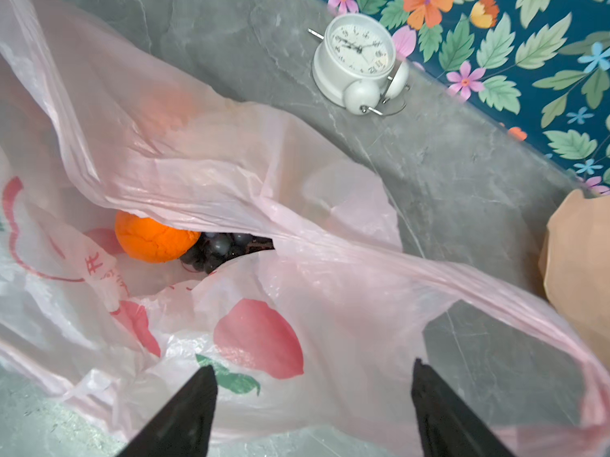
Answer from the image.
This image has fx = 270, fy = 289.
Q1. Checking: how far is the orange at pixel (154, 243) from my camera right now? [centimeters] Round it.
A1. 21

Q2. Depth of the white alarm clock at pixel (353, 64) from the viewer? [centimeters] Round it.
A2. 37

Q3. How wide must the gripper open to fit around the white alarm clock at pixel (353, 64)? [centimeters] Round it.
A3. 12

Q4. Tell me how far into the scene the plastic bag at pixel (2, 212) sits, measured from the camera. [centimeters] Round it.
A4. 13

